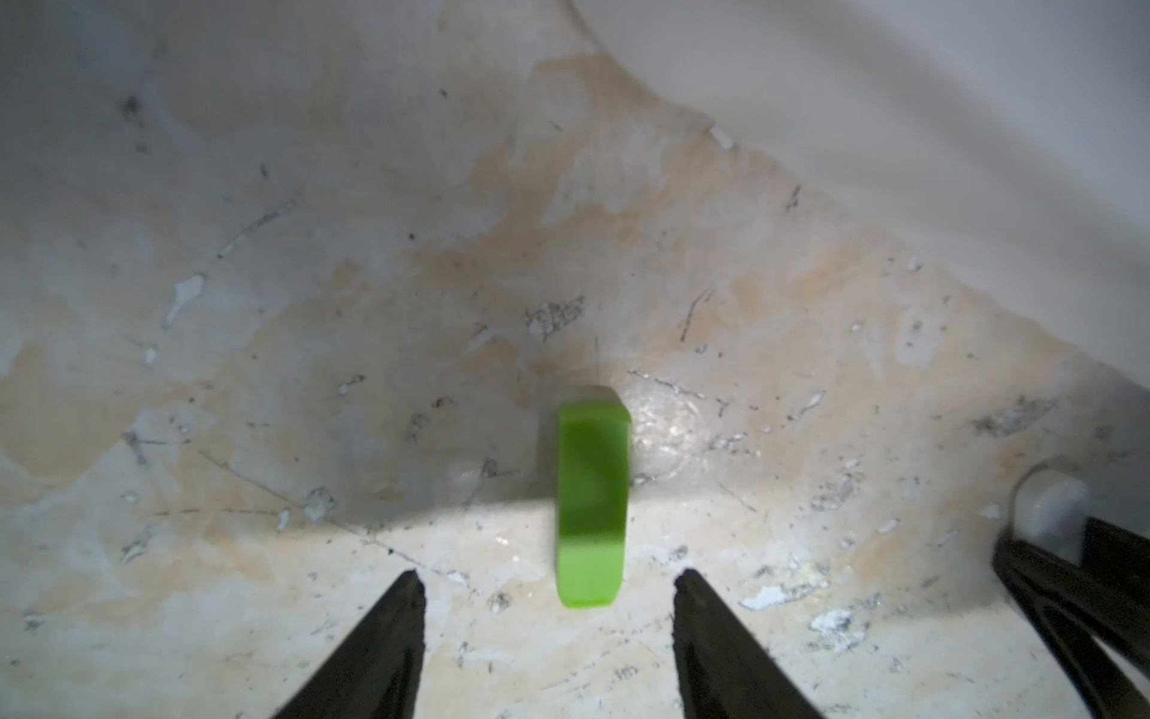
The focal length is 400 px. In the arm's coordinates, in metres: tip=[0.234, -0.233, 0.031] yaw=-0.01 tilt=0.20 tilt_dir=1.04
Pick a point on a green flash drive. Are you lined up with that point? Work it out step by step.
Green flash drive: at (592, 498)
Going straight down, the gripper lands at: (560, 548)
Offset right in the image ~ 0.009 m
Offset up in the image ~ 0.014 m
Image right, in the arm's axes = (cos(yaw), sin(yaw)) = (cos(-0.01), sin(-0.01)) = (1.000, -0.010)
Image up, in the arm's axes = (-sin(yaw), cos(yaw)) = (0.010, 1.000)
Move = offset right * image right + offset up * image up = 0.009 * (1.000, -0.010) + 0.014 * (0.010, 1.000) = (0.009, 0.014) m
Goal = tip + move = (0.234, -0.233) + (0.009, 0.014) = (0.243, -0.219) m
Distance to move = sqrt(0.009**2 + 0.014**2) = 0.017 m
Lined up (within 0.02 m)? 0.017 < 0.02, so yes
